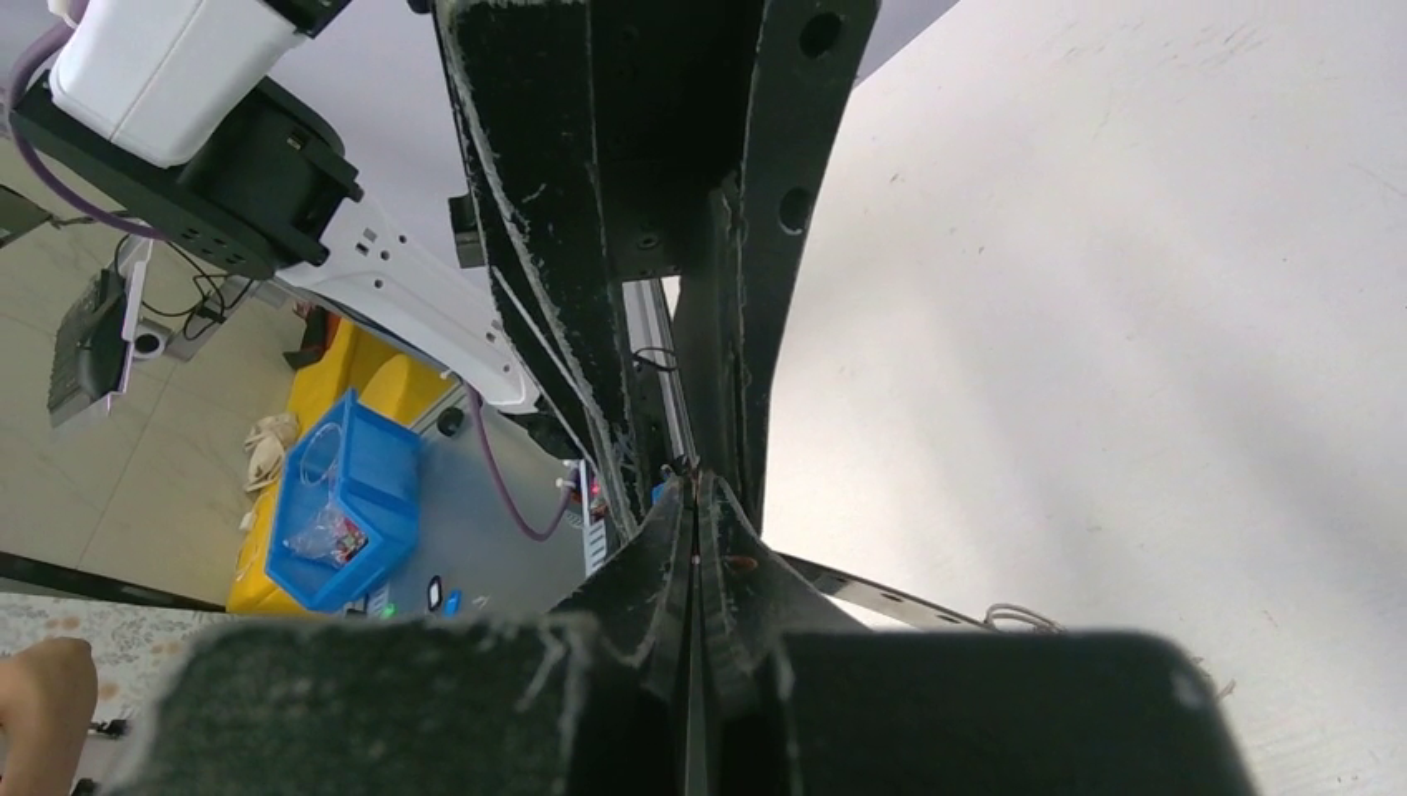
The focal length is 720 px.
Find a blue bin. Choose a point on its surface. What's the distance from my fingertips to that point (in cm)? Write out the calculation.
Where the fingertips would meet: at (698, 490), depth ≈ 14.9 cm
Blue bin: at (374, 451), depth ≈ 90.8 cm
Ahead = object depth - fingertip depth = 90.8 - 14.9 = 75.9 cm
Right of the fingertips ≈ -41.9 cm
Down from the fingertips ≈ 4.3 cm
Distance = √(ahead² + right² + down²) = √(75.9² + (-41.9)² + 4.3²) = 86.8 cm
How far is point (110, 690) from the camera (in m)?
2.015
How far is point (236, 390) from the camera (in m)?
2.910
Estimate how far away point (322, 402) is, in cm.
278.0
